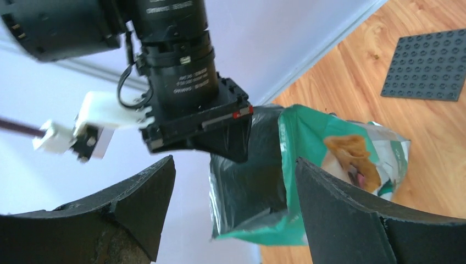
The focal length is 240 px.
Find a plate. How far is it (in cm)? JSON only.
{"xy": [431, 66], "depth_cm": 44.0}
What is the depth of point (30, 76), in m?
0.659
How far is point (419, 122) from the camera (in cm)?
44.3
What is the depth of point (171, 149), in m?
0.212
